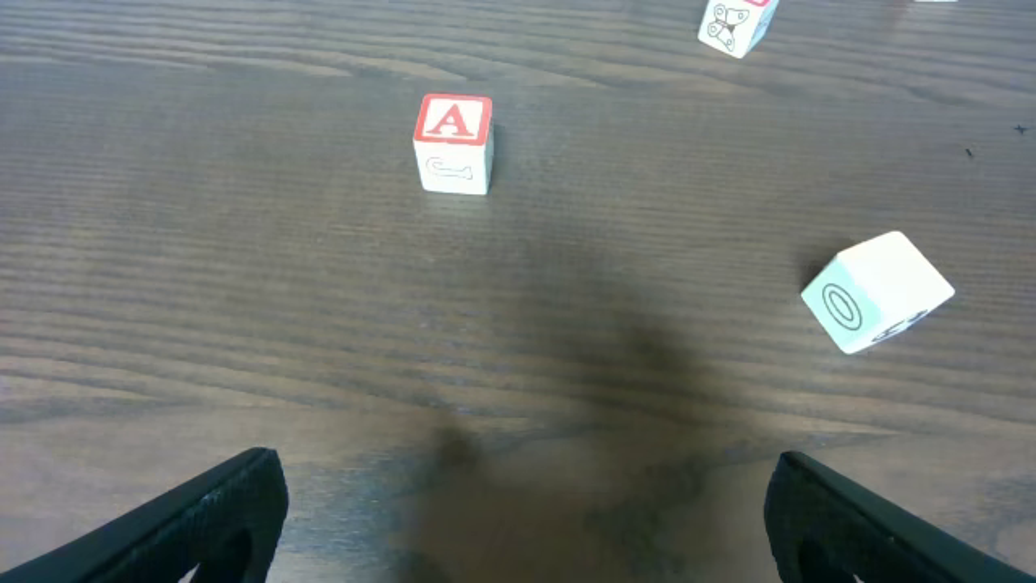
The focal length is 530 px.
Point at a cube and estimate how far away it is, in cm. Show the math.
Position in the image: (735, 23)
Edge pixels: (700, 29), (766, 29)
Apparent span = 766 − 700 = 66 px
Actual span ≈ 3.5 cm
Distance = focal length × actual span / apparent span = 530 × 3.5 / 66 = 28.1 cm
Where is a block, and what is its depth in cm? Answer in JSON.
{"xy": [879, 289], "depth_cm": 18.2}
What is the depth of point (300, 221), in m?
0.230
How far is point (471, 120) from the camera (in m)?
0.217
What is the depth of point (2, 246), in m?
0.220
